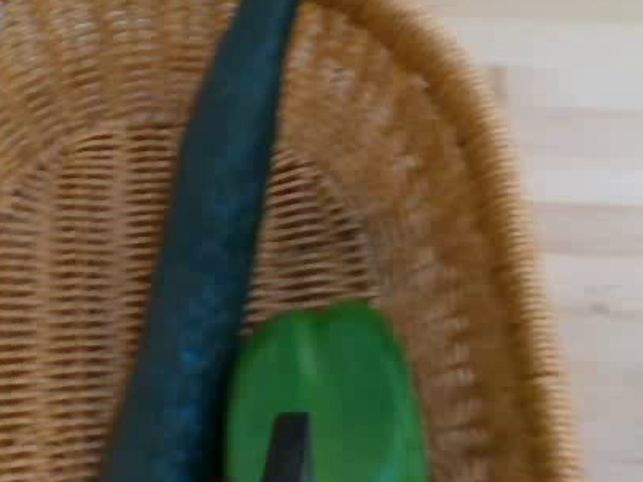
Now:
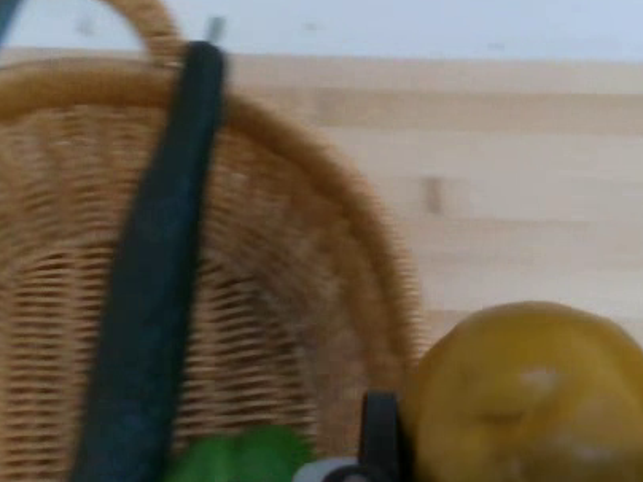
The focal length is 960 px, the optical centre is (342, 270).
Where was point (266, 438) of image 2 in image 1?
[352, 312]
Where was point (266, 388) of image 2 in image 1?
[327, 275]
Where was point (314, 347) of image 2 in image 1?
[379, 233]
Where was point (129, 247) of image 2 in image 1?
[202, 110]
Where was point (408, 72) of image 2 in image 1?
out of view
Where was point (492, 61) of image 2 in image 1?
out of view
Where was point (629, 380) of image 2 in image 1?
out of view
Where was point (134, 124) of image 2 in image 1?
out of view
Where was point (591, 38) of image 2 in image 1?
out of view
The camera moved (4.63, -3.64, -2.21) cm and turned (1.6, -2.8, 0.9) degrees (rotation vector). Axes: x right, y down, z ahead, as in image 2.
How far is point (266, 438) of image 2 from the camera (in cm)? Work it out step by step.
Same point in image 1: (352, 312)
Lens distortion: small
Without the rotation = (352, 312) rotated by (-1.6, 2.8, -0.9) degrees = (400, 338)
Shift in x = 400 − 266 = 134 px
Pixels from centre = 400 − 342 = 58 px
Depth = (focal length × move right − pixels from centre × move ahead) ÷ shift = (960 × 4.63 − 58 × (-2.21)) ÷ 134 = (4444.8 − (-128.18)) ÷ 134 = 4572.98 ÷ 134 = 34.1 cm
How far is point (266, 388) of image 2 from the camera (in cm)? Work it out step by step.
Same point in image 1: (327, 275)
Lens distortion: small
Without the rotation = (327, 275) rotated by (-1.6, 2.8, -0.9) degrees = (374, 302)
Shift in x = 374 − 266 = 108 px
Pixels from centre = 374 − 342 = 32 px
Depth = (focal length × move right − pixels from centre × move ahead) ÷ shift = (960 × 4.63 − 32 × (-2.21)) ÷ 108 = (4444.8 − (-70.72)) ÷ 108 = 4515.52 ÷ 108 = 41.8 cm
